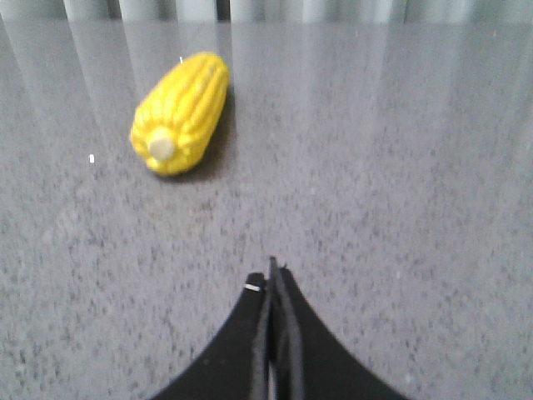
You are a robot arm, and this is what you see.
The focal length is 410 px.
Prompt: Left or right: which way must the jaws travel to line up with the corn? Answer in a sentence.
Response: In this image, the corn sits on the gripper's left.

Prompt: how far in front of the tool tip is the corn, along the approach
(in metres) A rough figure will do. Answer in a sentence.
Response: Counting only the direction the gripper points, the corn is ahead of the jaw tips by 0.14 m.

